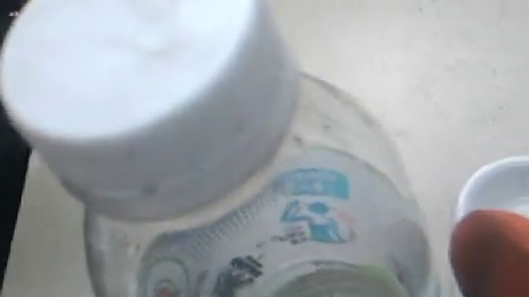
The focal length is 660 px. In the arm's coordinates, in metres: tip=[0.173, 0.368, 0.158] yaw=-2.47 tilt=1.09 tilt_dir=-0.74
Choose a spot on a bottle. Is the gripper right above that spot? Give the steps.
Bottle: at (227, 244)
Where the gripper would land: (220, 279)
Gap right in the picture ≈ 0.007 m
Gap up in the picture ≈ -0.004 m
Picture right, in the arm's axes = (cos(yaw), sin(yaw)) = (cos(-2.47), sin(-2.47)) = (-0.783, -0.622)
Picture up, in the arm's axes = (-sin(yaw), cos(yaw)) = (0.622, -0.783)
Move = gap right × picture right + gap up × picture up = 0.007 × (-0.783, -0.622) + (-0.004) × (0.622, -0.783) = (-0.008, -0.001) m
Target = tip + move = (0.173, 0.368) + (-0.008, -0.001) = (0.165, 0.367) m
Length of the move = √((-0.008)² + (-0.001)²) = 0.008 m
Lined up (within 0.02 m)? 0.008 < 0.02, so yes
